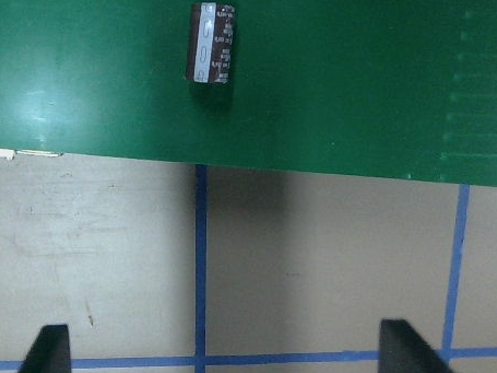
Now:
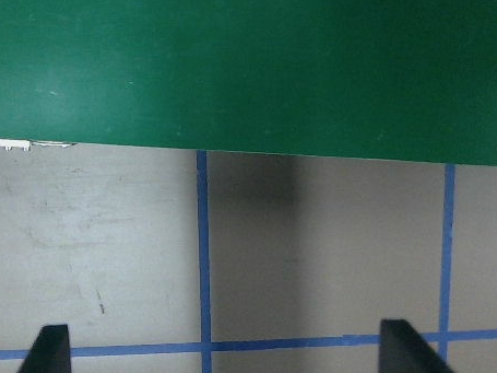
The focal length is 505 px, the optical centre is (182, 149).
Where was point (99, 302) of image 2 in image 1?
[88, 314]
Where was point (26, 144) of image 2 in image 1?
[9, 154]
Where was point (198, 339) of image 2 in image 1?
[191, 353]
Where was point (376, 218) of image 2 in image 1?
[384, 232]
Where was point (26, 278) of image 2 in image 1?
[9, 287]
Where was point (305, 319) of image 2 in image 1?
[300, 334]
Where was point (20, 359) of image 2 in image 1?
[4, 368]
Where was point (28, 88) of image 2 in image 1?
[11, 90]
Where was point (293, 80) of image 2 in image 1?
[305, 89]
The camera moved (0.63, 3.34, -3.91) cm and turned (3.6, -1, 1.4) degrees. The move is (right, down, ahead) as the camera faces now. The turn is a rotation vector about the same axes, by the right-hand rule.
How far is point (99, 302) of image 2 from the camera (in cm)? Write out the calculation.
Same point in image 1: (88, 314)
Lens distortion: small
Without the rotation = (88, 314) rotated by (-3.6, 1, -1.4) degrees = (100, 352)
Parallax in y = 352 - 302 = 50 px
Pixels from centre = 352 - 149 = 203 px
Depth = (focal length * move down - pixels from centre * move ahead) / parallax = (505 * 3.34 - 203 * (-3.91)) / 50 = (1686.7 - (-793.73)) / 50 = 2480.43 / 50 = 49.6 cm
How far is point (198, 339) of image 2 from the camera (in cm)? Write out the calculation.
Same point in image 1: (191, 353)
Lens distortion: small
Without the rotation = (191, 353) rotated by (-3.6, 1, -1.4) degrees = (206, 391)
Parallax in y = 391 - 339 = 52 px
Pixels from centre = 391 - 149 = 242 px
Depth = (focal length * move down - pixels from centre * move ahead) / parallax = (505 * 3.34 - 242 * (-3.91)) / 52 = (1686.7 - (-946.22)) / 52 = 2632.92 / 52 = 50.6 cm
